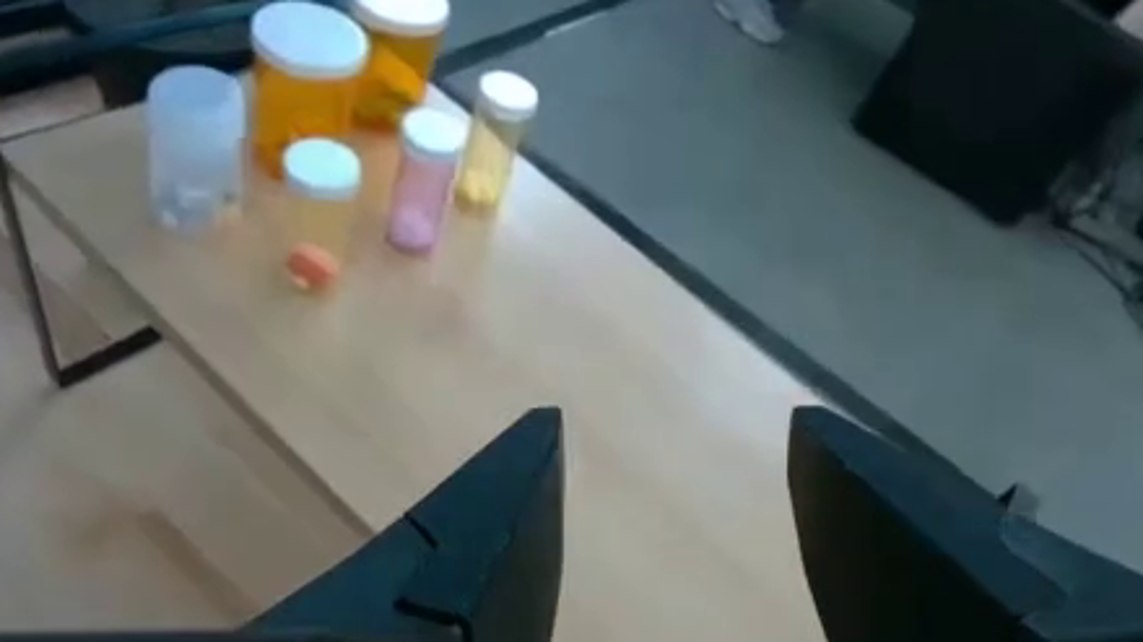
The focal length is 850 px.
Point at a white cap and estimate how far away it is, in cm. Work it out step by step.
Location: (305, 37)
Edges: (253, 40), (367, 40)
Apparent size = 367 - 253 = 114 px
True size ≈ 4.4 cm
Distance from the camera = focal length * true size / apparent size = 850 * 4.4 / 114 = 32.8 cm
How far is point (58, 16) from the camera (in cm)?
57.8
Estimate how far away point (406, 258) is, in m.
0.369
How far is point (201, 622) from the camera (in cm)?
37.9
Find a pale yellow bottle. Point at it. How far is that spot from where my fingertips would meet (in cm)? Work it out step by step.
Where the fingertips would meet: at (699, 451), depth ≈ 10.9 cm
Pale yellow bottle: at (507, 102), depth ≈ 36.5 cm
Ahead = object depth - fingertip depth = 36.5 - 10.9 = 25.6 cm
Right of the fingertips ≈ -5.8 cm
Down from the fingertips ≈ -10.7 cm
Straight-line distance = sqrt(ahead^2 + right^2 + down^2) = sqrt(25.6^2 + (-5.8)^2 + (-10.7)^2) = 28.3 cm
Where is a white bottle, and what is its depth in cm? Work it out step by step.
Location: (196, 97)
Edges: (196, 66), (196, 230)
Apparent size = 230 - 66 = 164 px
True size ≈ 6.4 cm
Distance from the camera = focal length * true size / apparent size = 850 * 6.4 / 164 = 33.2 cm
